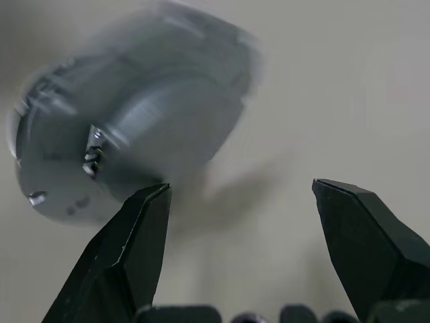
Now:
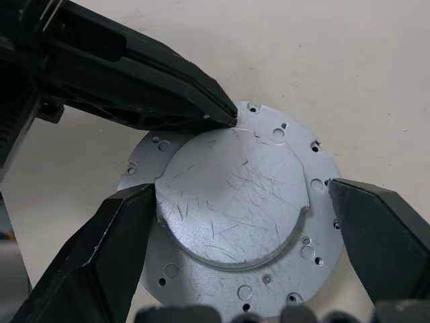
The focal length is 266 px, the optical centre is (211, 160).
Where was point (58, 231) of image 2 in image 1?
out of view
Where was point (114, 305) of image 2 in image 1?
on the gripper
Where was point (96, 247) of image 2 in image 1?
on the gripper
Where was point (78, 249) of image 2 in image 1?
on the gripper
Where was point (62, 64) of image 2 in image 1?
out of view
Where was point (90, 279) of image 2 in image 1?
on the gripper
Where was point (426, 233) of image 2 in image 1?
on the gripper
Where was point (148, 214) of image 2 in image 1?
on the gripper
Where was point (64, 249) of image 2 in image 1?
on the gripper
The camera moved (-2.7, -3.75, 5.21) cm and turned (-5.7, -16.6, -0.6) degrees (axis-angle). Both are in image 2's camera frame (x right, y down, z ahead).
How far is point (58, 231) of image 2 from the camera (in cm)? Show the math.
Same point in image 1: out of view, so can't triangulate
Estimated depth ~ 12.1 cm
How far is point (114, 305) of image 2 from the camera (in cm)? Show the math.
Same point in image 1: it moves with the camera, so can't triangulate
Estimated depth ~ 6.5 cm
